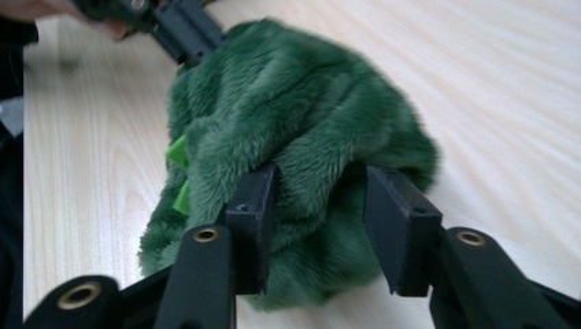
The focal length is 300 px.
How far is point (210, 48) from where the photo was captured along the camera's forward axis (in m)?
0.144

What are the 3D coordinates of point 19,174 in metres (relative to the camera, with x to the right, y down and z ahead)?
(-0.276, 0.011, 0.302)

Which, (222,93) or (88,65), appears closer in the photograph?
(222,93)

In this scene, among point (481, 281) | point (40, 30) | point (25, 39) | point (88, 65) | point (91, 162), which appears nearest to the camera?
point (481, 281)

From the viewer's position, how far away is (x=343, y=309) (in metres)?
0.140

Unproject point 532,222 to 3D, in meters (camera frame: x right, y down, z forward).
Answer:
(0.122, 0.029, 0.149)

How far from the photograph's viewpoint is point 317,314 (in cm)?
14.0

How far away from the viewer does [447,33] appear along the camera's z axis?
0.770 ft

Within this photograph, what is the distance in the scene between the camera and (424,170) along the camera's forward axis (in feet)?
0.389

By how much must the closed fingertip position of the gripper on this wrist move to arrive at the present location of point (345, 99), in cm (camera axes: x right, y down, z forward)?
(1.3, -3.2, 0.6)

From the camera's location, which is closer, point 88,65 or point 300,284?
point 300,284

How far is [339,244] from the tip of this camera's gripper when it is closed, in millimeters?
30

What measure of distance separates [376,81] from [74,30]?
0.363 meters

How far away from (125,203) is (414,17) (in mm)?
267

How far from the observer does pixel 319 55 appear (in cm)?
12.1

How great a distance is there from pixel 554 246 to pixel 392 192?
0.397 feet

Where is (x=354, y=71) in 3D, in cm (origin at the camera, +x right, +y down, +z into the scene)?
(2.7, -3.8, 12.3)

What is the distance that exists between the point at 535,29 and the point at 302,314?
0.861 ft

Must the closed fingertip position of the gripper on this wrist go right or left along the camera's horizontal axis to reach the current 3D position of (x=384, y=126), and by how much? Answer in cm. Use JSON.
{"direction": "right", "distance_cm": 2.9}

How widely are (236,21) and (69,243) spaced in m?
0.232

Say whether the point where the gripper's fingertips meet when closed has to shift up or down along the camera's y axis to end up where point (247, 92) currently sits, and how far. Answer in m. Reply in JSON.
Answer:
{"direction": "up", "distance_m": 0.034}

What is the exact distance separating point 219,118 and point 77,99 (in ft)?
0.765

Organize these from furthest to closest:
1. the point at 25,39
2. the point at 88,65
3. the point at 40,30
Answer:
the point at 40,30 > the point at 88,65 > the point at 25,39

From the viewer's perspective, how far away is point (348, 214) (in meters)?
0.115

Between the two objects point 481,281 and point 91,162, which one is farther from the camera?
point 91,162

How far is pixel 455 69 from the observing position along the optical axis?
21.3cm

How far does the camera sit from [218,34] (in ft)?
0.479
